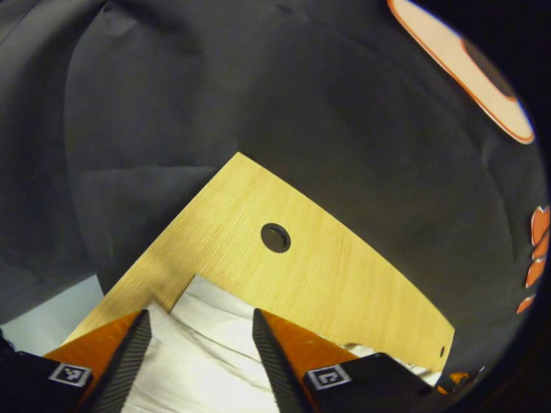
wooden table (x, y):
(319, 268)
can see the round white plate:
no
